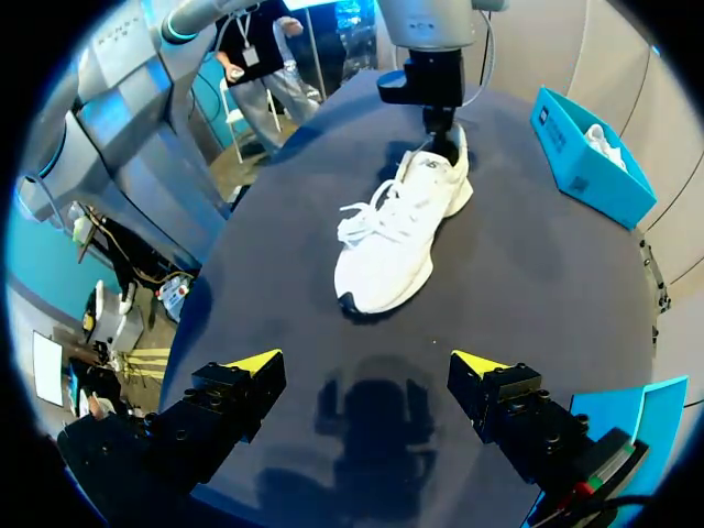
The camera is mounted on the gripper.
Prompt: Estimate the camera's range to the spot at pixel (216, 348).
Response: The spot at pixel (216, 348) sits about 0.280 m away.

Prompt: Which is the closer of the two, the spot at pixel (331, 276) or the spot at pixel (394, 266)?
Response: The spot at pixel (394, 266) is the nearer one.

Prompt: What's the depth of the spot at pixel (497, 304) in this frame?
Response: It's 0.276 m away.

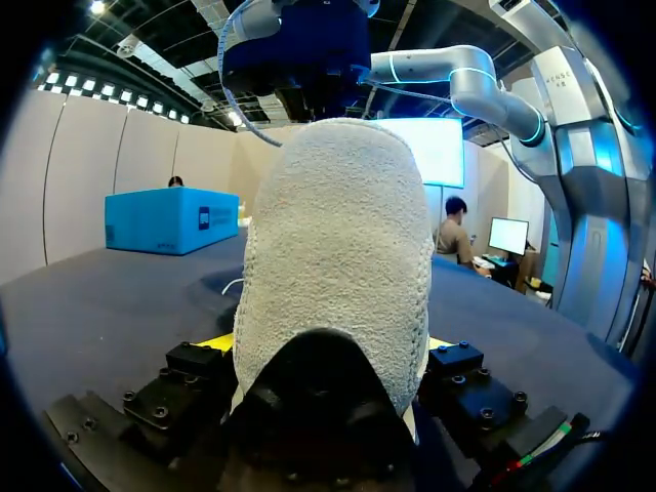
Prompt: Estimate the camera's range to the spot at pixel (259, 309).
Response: The spot at pixel (259, 309) sits about 0.065 m away.

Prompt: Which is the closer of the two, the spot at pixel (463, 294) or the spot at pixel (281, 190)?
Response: The spot at pixel (281, 190) is the nearer one.

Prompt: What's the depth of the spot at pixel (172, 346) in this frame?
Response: It's 0.120 m away.

